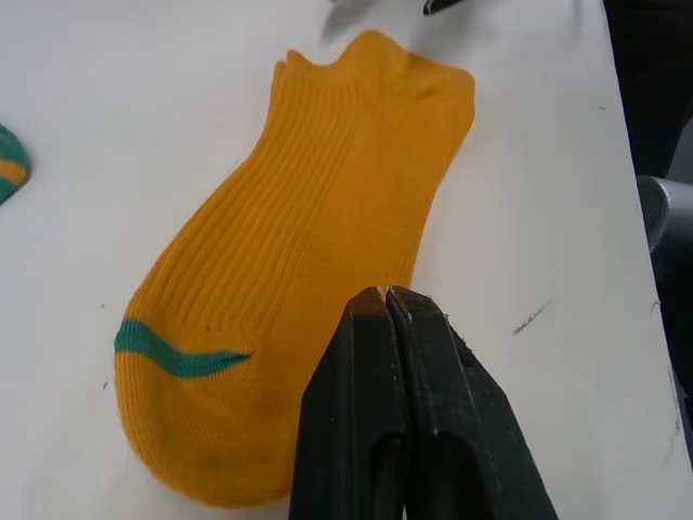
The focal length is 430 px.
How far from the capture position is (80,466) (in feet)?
0.359

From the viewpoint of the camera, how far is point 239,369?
10.8 cm

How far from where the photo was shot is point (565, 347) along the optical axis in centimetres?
12.9

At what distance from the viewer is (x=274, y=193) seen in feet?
0.495

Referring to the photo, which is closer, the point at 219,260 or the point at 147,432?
the point at 147,432

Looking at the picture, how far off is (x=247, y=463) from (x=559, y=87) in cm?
21.0

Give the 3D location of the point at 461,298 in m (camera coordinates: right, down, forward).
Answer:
(0.037, 0.013, 0.139)

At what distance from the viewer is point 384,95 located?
19.0cm

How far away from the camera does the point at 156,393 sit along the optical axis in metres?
0.100

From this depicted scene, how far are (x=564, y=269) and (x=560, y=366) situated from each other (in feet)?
0.119

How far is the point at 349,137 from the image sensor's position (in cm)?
17.1

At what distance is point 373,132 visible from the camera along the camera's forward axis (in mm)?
174

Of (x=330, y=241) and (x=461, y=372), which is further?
(x=330, y=241)

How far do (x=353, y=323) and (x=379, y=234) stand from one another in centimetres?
7.2

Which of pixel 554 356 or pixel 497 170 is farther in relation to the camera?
pixel 497 170

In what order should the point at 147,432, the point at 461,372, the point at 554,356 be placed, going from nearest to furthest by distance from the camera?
the point at 461,372 → the point at 147,432 → the point at 554,356

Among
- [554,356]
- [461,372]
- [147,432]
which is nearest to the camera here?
[461,372]

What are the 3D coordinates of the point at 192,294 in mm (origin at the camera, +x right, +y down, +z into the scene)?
(-43, 10, 120)

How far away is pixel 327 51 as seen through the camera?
0.762 ft

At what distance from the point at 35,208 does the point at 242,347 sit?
12.3cm

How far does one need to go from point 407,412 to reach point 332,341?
0.76 inches

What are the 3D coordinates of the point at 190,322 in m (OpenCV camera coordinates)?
(-0.042, 0.017, 0.115)

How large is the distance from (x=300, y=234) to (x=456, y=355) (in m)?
0.082
